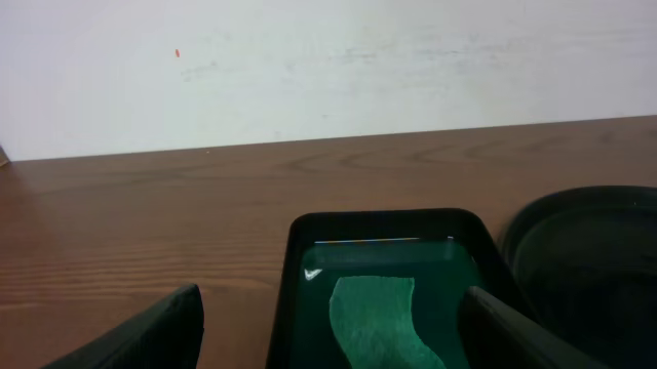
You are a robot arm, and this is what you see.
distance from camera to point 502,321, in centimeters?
7.2 cm
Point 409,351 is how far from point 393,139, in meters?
0.426 m
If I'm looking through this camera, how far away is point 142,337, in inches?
2.6 in
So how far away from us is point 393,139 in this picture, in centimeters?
60.2 cm
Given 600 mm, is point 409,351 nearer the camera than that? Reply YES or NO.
YES
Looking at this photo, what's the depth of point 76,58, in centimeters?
53.1 cm
